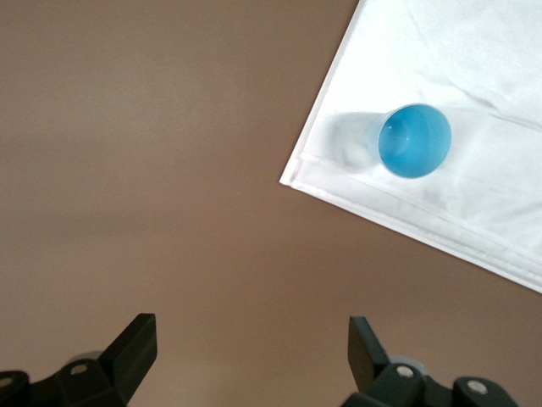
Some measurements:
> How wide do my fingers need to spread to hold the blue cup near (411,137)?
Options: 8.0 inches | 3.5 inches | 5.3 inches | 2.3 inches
3.5 inches
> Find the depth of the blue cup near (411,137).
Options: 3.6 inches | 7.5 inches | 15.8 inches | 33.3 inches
15.8 inches
